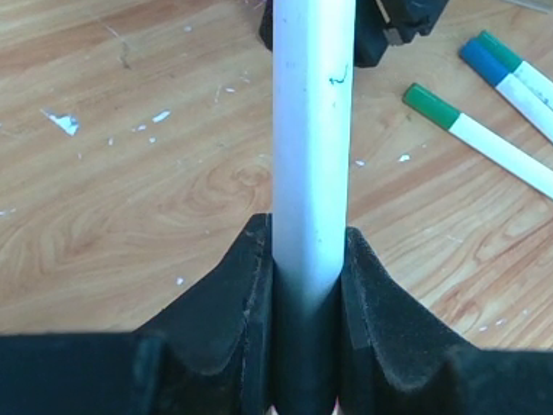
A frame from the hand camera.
(1) how much farther is the point at (529, 330) compared to the point at (333, 42)
A rough figure will do. Don't use digits.
Solution: Twenty-two centimetres
(2) which is deeper the point at (301, 206) or the point at (517, 63)
Solution: The point at (517, 63)
(3) Looking at this photo, is the point at (295, 234) or the point at (247, 206) farther from where the picture was taken?
Solution: The point at (247, 206)
(4) More than 20 centimetres between the camera and the point at (322, 45)? Write 1 for yes and 0 for no.
Solution: 0
(5) Estimate the true distance between the point at (529, 330) and the point at (295, 234). A rough figure will do. Don't use digits.
Solution: Twenty-four centimetres
